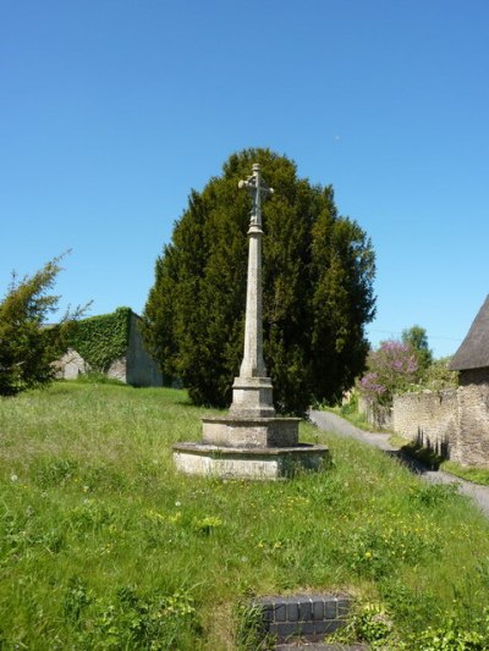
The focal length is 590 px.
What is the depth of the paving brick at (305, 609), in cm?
422.7
